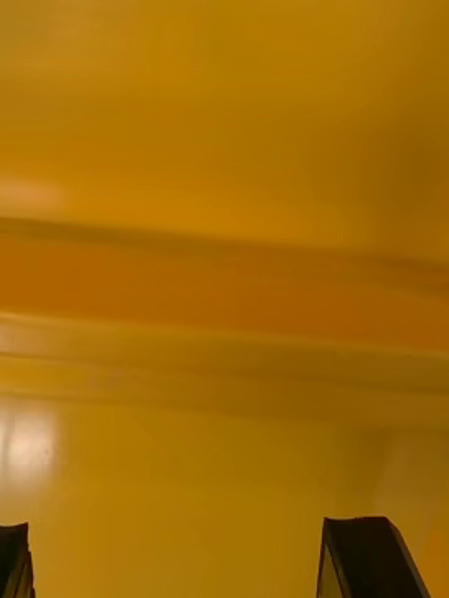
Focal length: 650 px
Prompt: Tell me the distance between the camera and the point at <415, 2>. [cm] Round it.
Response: 22

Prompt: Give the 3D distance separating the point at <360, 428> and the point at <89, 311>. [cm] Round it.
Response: 15

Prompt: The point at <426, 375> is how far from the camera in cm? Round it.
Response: 21

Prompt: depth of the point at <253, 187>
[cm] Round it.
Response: 25

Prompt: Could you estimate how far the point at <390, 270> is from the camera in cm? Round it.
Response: 26

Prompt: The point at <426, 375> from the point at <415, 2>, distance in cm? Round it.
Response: 13

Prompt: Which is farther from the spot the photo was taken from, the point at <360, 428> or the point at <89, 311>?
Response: point at <360, 428>

